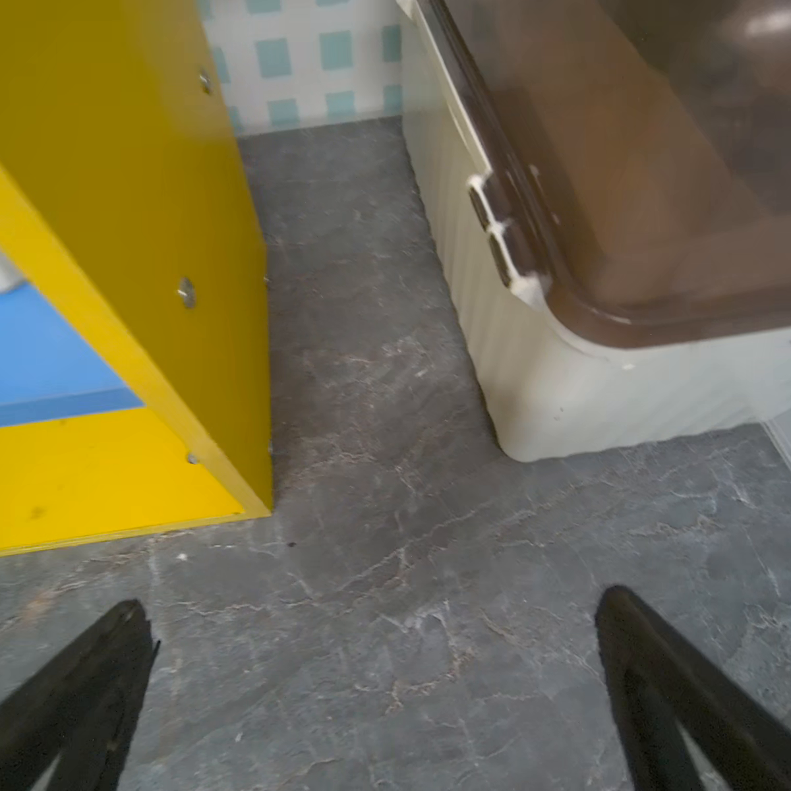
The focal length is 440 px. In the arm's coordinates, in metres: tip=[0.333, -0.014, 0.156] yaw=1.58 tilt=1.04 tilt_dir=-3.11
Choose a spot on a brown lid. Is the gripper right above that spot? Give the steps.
Brown lid: at (701, 205)
Where the gripper would land: (377, 668)
Offset right in the picture: about 0.087 m
Offset up in the picture: about 0.087 m
Picture right, in the arm's axes = (cos(yaw), sin(yaw)) = (cos(1.58), sin(1.58)) = (-0.009, 1.000)
Picture up, in the arm's axes = (-sin(yaw), cos(yaw)) = (-1.000, -0.009)
Move = offset right * picture right + offset up * picture up = 0.087 * (-0.009, 1.000) + 0.087 * (-1.000, -0.009) = (-0.088, 0.086) m
New position = tip + move = (0.333, -0.014) + (-0.088, 0.086) = (0.245, 0.072) m
Length of the move = sqrt((-0.088)^2 + 0.086^2) = 0.123 m
Lined up (within 0.02 m)? 0.123 >= 0.02, so no
